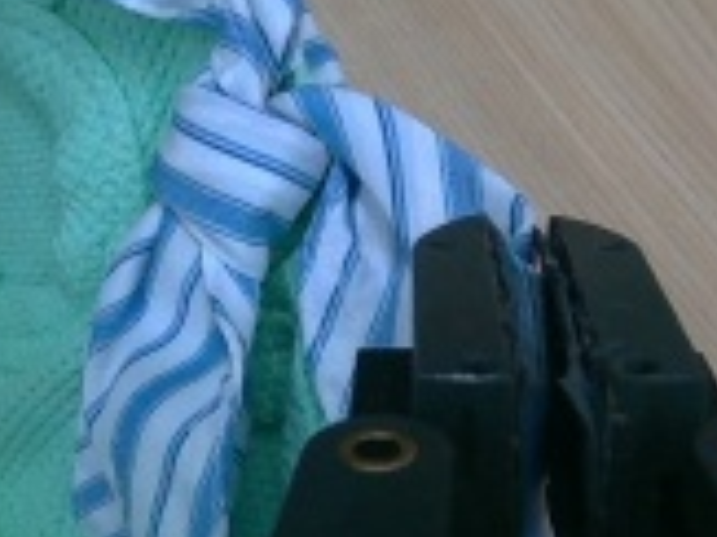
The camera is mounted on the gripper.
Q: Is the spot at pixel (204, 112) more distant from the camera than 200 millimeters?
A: No
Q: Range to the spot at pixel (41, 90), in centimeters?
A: 13.7 centimeters
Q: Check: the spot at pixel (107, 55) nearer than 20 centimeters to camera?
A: Yes
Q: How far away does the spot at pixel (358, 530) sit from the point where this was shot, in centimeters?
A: 6.1 centimeters
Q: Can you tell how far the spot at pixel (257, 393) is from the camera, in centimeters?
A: 10.1 centimeters
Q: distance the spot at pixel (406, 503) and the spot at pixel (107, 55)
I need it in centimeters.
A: 9.3 centimeters
